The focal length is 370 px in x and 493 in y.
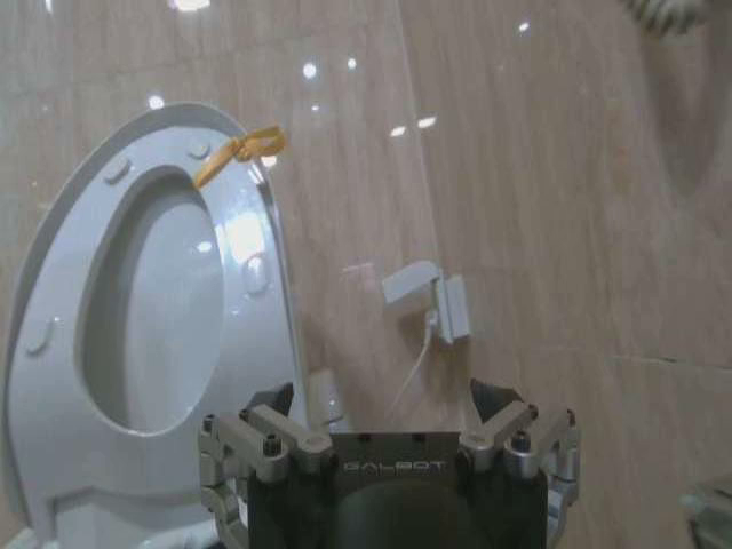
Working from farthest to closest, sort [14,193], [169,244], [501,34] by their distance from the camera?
[14,193] → [169,244] → [501,34]

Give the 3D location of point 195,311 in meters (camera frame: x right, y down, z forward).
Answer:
(-0.264, 0.035, 0.560)

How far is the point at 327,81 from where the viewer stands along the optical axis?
3.004ft

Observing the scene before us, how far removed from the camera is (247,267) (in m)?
0.509

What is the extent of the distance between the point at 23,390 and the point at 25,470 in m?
0.078

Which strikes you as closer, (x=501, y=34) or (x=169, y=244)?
(x=501, y=34)

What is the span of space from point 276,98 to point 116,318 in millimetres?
535

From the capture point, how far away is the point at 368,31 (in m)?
0.925

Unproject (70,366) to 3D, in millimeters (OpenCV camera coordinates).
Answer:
(-402, 86, 494)

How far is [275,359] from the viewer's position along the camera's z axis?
1.540 ft

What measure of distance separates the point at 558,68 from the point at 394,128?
60.5 centimetres

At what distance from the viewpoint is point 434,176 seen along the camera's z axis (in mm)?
820

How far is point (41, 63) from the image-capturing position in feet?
2.885

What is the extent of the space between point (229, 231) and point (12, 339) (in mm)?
333

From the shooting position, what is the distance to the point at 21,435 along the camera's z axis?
470mm

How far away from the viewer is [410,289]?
0.744 metres

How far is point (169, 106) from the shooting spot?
25.60 inches

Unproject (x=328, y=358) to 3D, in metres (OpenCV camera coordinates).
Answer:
(-0.095, 0.135, 0.863)

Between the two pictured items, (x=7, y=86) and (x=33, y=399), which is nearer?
(x=33, y=399)

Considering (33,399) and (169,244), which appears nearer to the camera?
(33,399)

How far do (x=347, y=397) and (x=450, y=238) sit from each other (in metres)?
0.358

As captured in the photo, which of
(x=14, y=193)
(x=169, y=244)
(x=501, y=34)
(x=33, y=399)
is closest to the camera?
(x=501, y=34)

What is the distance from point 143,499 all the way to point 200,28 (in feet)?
2.682
